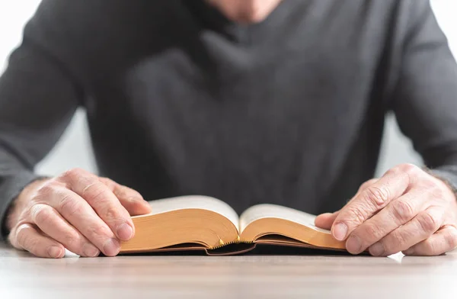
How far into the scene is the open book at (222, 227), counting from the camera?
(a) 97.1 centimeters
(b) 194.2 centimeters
a
